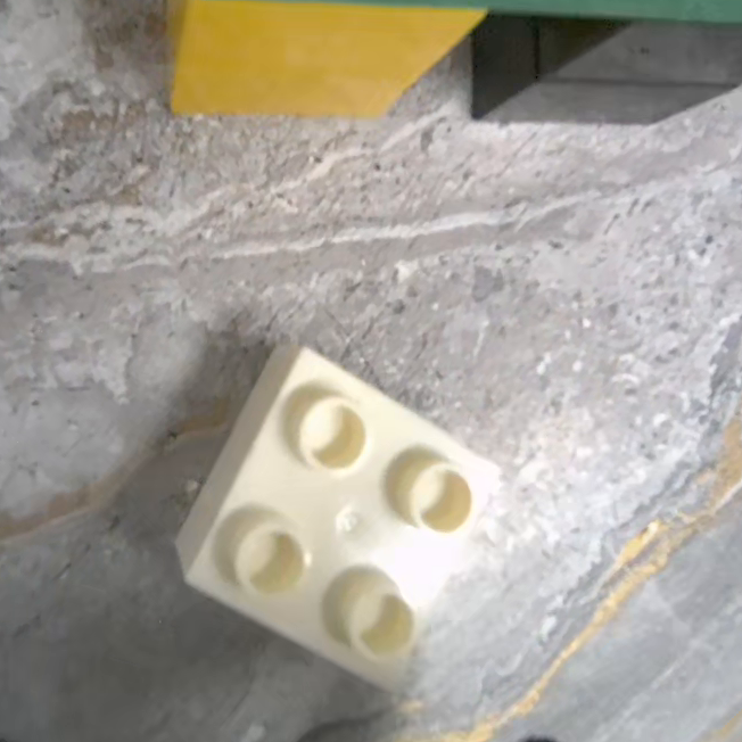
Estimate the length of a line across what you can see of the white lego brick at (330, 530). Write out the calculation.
Actual size ~ 3.1 cm
Opposite edges: (276, 632), (398, 404)
Size in pixels = sqrt((398 - 276)**2 + (632 - 404)**2) = 259 px
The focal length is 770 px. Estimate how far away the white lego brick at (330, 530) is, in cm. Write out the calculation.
Distance from the camera = focal length * actual size / size in pixels = 770 * 3.1 / 259 = 9.2 cm
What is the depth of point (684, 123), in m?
0.13
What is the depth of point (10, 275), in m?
0.11
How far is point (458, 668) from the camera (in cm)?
12.2
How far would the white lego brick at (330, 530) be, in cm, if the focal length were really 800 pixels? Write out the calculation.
Distance from the camera = focal length * actual size / size in pixels = 800 * 3.1 / 259 = 9.6 cm
